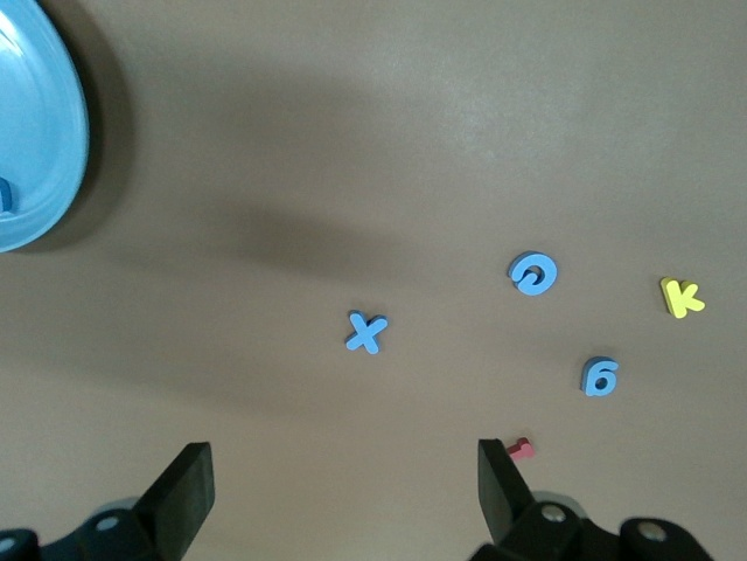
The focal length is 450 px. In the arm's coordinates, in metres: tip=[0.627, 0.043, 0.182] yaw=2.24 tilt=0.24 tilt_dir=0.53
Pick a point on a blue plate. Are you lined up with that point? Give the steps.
Blue plate: at (42, 102)
Spot straight below the gripper: (366, 275)
Offset right in the image ≈ -0.208 m
Offset up in the image ≈ 0.124 m
Image right, in the arm's axes = (cos(yaw), sin(yaw)) = (cos(2.24), sin(2.24)) = (-0.620, 0.784)
Image up, in the arm's axes = (-sin(yaw), cos(yaw)) = (-0.784, -0.620)
Move = offset right * image right + offset up * image up = -0.208 * (-0.620, 0.784) + 0.124 * (-0.784, -0.620) = (0.032, -0.240) m
New position = tip + move = (0.627, 0.043) + (0.032, -0.240) = (0.659, -0.197) m
Distance to move = sqrt(0.032^2 + (-0.240)^2) = 0.242 m
Lined up (within 0.02 m)? 0.242 >= 0.02, so no
